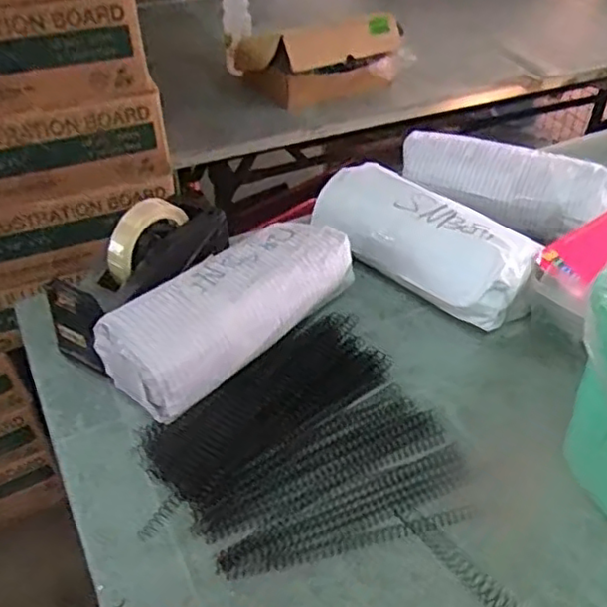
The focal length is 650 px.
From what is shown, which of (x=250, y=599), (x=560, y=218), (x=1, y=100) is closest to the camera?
(x=250, y=599)

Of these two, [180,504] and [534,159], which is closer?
[180,504]

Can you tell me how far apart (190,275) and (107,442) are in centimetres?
18.4

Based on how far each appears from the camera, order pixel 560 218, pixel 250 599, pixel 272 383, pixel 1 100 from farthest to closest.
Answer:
pixel 1 100, pixel 560 218, pixel 272 383, pixel 250 599

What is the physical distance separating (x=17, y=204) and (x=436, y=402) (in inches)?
34.63

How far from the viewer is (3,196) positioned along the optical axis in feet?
3.847

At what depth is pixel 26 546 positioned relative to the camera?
61.30 inches

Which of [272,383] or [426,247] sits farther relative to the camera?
[426,247]

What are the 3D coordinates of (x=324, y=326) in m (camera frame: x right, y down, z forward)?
(0.023, 0.026, 0.674)

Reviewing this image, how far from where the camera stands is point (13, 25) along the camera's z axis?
110.9cm

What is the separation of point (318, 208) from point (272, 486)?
0.399 m

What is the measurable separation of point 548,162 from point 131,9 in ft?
2.300

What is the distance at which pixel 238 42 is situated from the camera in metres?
1.685

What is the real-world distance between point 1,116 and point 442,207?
76.3 cm

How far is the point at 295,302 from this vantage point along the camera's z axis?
26.12 inches

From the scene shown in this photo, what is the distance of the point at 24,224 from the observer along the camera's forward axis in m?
1.212

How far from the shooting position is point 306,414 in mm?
597

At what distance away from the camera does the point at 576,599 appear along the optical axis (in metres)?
0.455

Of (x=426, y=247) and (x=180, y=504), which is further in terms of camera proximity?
(x=426, y=247)

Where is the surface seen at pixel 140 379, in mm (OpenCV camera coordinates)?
(-150, 72, 604)

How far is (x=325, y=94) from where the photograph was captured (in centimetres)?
155.1

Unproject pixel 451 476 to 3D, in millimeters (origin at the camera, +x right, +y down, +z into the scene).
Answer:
(132, 154, 553)

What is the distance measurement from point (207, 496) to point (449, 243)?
1.200 feet
